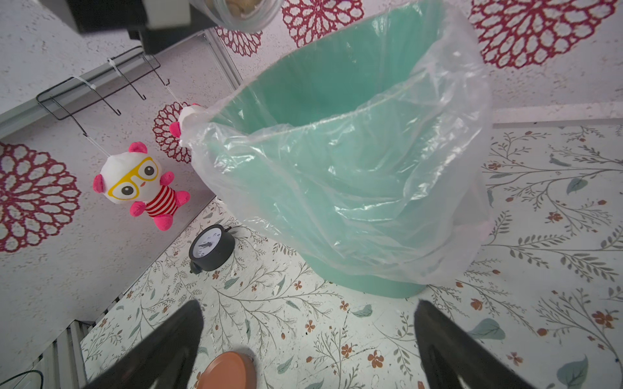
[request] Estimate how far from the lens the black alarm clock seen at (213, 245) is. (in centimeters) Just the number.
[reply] 45.7
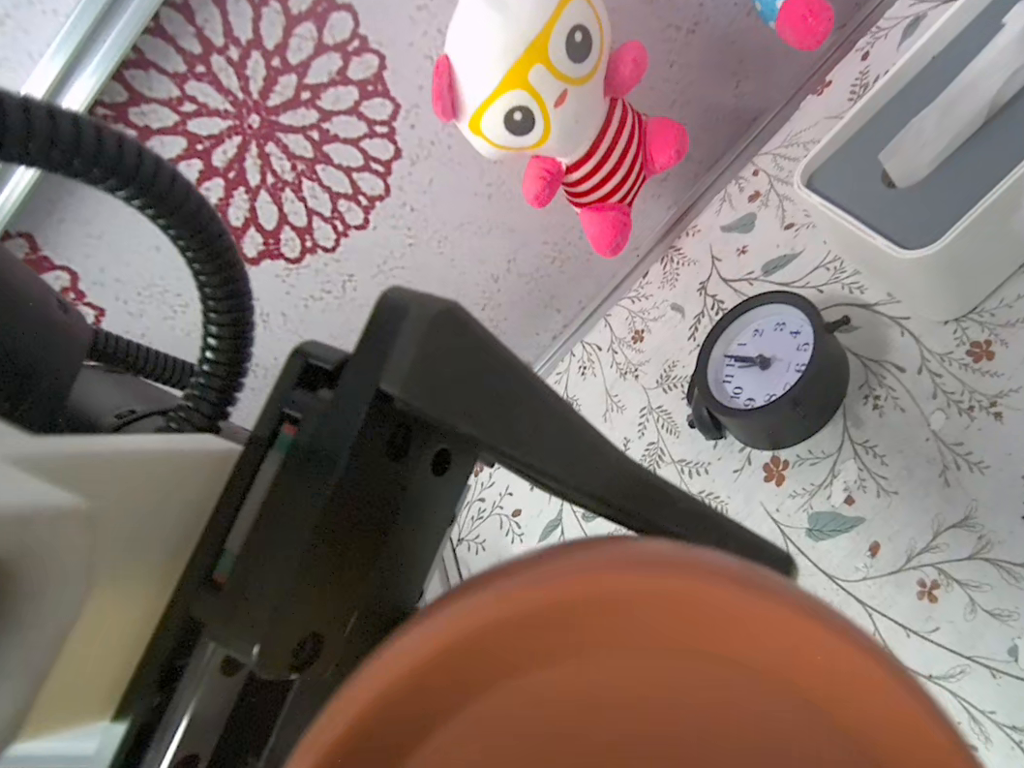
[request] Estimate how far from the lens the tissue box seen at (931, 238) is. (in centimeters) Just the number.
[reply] 34.1
